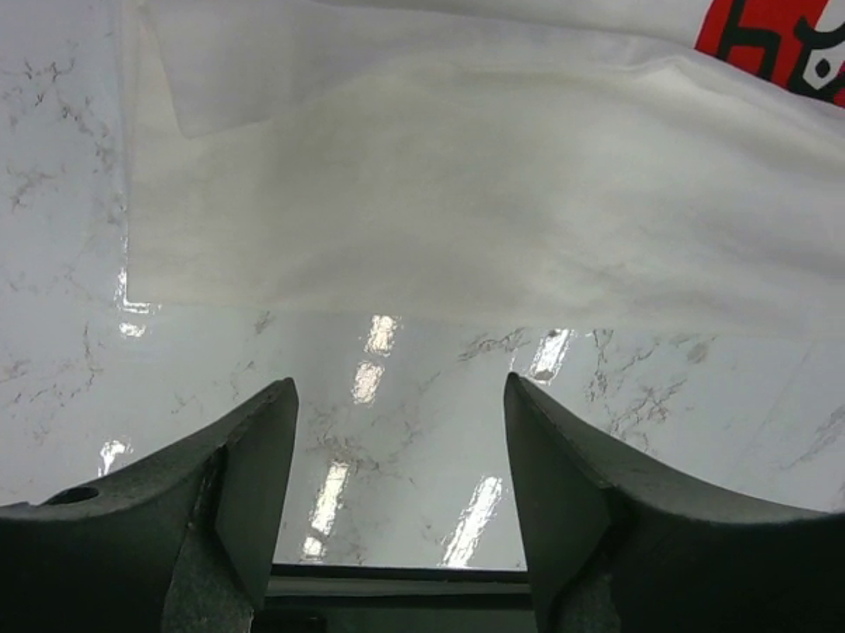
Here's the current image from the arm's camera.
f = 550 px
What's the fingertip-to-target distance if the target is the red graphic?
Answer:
About 0.224 meters.
